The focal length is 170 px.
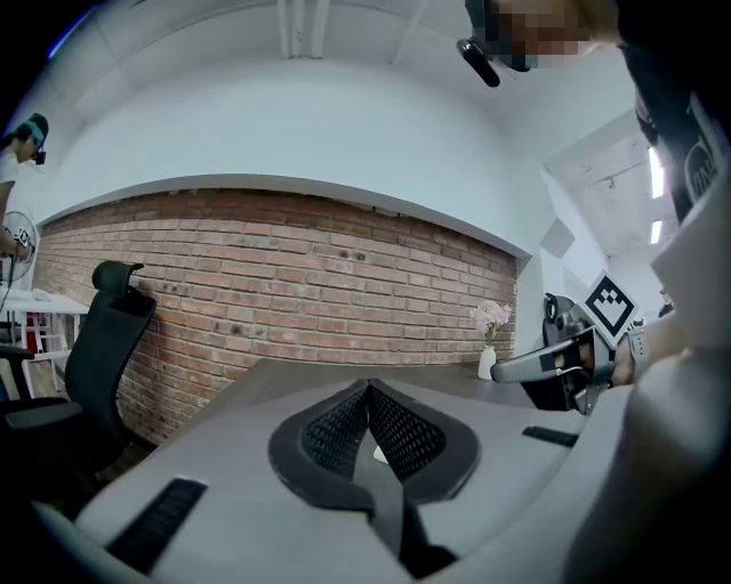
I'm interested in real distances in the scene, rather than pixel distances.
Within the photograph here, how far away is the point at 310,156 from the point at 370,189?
286 mm

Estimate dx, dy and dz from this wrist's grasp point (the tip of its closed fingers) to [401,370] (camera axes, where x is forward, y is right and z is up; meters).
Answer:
(0.548, 0.138, -0.265)

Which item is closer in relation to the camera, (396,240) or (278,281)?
(278,281)

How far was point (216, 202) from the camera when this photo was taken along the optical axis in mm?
590

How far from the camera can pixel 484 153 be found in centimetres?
84.3

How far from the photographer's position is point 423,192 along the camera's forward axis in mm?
668

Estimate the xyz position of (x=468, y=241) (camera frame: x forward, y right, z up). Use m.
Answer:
(0.881, 0.593, 0.294)

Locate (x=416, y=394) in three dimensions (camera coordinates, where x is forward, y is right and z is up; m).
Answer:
(0.443, 0.146, -0.294)

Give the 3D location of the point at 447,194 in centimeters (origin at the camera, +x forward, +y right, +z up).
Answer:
(70.1, 38.3, 46.1)

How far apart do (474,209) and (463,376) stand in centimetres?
79.0

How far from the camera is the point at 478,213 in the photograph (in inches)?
29.19

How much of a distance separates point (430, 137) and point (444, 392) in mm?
1202

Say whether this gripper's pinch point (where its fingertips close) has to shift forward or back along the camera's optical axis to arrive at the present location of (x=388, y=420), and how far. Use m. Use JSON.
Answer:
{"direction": "back", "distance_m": 0.029}

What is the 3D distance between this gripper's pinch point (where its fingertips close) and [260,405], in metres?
0.346

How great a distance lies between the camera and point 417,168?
26.64 inches

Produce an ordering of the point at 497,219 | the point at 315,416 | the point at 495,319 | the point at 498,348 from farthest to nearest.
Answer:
the point at 498,348 > the point at 497,219 > the point at 495,319 > the point at 315,416

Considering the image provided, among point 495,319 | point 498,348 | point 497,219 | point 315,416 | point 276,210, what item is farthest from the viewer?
point 498,348

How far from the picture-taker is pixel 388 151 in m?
0.652

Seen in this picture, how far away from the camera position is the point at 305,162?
1.846 feet

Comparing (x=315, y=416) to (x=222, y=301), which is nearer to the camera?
(x=315, y=416)

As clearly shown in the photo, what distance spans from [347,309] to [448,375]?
482 millimetres

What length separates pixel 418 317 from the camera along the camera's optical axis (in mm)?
758

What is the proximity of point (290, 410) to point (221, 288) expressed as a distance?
0.572 meters

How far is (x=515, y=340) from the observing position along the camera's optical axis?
908 millimetres

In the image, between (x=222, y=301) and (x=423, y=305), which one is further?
(x=423, y=305)

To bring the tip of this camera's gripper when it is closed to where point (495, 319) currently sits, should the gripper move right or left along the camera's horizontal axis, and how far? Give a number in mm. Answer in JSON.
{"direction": "right", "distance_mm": 445}

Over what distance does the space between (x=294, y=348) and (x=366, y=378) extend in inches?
11.74
